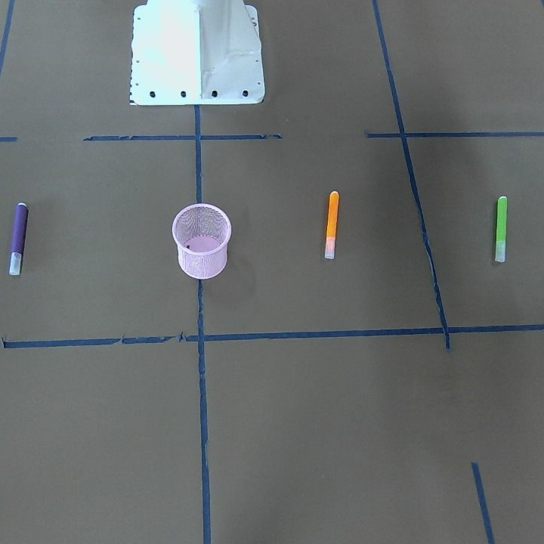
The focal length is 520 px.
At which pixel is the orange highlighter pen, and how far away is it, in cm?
(332, 225), 92.1 cm
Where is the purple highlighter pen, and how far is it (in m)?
(21, 217), 0.901 m
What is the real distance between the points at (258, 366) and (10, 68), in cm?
77.3
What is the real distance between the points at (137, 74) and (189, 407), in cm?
66.5
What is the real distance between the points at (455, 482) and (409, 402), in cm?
12.6
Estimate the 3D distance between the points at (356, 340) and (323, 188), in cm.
29.3
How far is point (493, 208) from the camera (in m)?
0.96
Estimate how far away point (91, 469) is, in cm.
74.9
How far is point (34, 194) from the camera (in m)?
0.93
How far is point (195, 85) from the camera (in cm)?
100.5
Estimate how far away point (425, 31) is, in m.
1.13
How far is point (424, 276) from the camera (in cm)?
89.2
